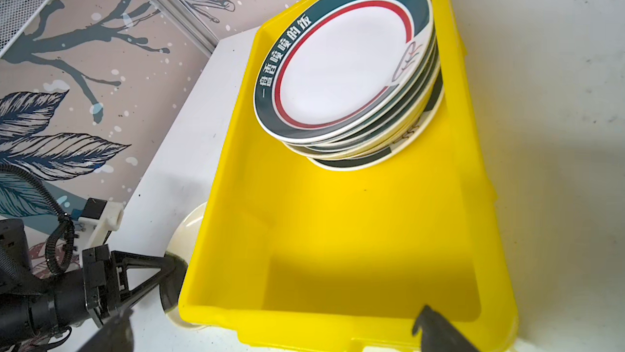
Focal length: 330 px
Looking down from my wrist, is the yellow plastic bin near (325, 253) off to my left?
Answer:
no
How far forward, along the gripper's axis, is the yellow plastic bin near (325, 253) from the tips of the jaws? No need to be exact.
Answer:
182mm
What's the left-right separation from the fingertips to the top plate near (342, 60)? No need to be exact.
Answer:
right by 75mm
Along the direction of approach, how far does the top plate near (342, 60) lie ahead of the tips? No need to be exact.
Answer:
294mm
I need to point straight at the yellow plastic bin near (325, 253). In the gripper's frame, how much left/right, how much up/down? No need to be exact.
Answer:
right by 51mm / down by 153mm
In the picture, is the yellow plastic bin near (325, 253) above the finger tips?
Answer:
yes
